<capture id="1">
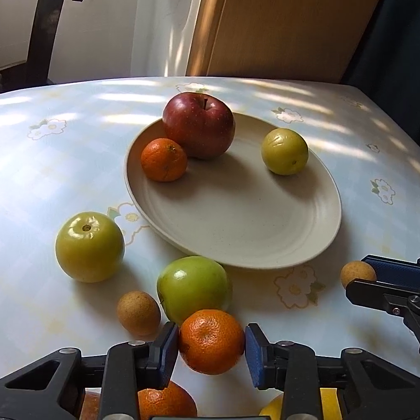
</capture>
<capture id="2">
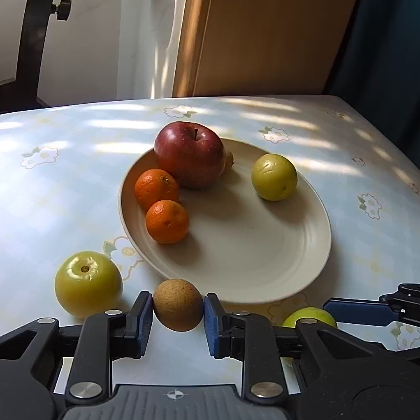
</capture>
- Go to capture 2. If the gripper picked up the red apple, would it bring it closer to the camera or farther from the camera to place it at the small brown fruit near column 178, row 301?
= closer
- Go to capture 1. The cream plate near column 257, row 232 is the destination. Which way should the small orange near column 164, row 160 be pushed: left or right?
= right
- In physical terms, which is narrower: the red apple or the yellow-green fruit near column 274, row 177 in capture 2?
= yellow-green fruit
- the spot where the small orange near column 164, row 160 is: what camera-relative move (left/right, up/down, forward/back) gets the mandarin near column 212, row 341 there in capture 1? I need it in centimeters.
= 3.8 to the left, 11.7 up, 10.8 forward
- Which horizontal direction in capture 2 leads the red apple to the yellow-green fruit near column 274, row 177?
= right
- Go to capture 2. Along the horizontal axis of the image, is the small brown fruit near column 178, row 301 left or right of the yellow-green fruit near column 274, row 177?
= left
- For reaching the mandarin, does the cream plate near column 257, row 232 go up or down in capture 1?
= down
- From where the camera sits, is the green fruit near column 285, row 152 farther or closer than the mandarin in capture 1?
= farther
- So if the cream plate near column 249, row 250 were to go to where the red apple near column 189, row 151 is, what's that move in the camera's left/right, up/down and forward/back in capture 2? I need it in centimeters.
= 5.3 to the left, 8.5 up, 0.7 back
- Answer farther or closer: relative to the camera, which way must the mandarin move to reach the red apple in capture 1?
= farther
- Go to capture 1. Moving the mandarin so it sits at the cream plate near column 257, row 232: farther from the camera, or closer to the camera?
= farther
